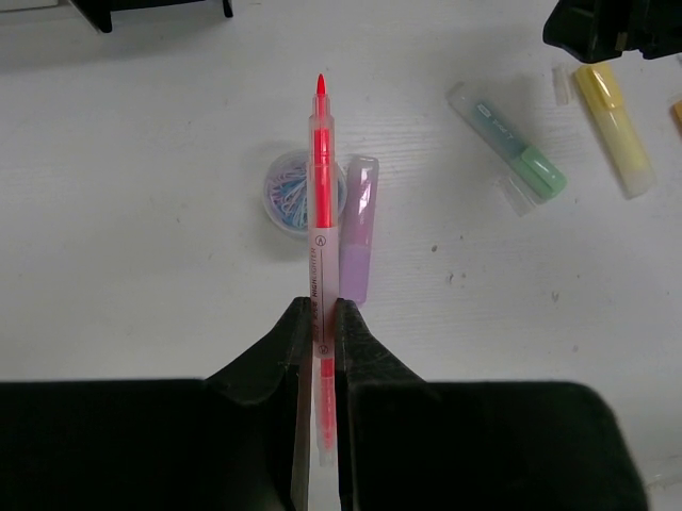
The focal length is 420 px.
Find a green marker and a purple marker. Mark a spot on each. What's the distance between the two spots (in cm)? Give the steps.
Green marker: pixel (544, 181), depth ≈ 33.7 cm
Purple marker: pixel (363, 169), depth ≈ 33.3 cm
Gap across the image ≈ 14.7 cm
Depth gap = 33.7 - 33.3 = 0.4 cm
Straight-line distance = sqrt(gap across the image^2 + depth gap^2) = sqrt(14.7^2 + 0.4^2) = 14.7 cm
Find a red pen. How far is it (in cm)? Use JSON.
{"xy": [323, 199], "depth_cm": 12.9}
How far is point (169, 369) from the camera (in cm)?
32.6
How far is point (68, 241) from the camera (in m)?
0.327
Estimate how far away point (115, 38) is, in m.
0.337
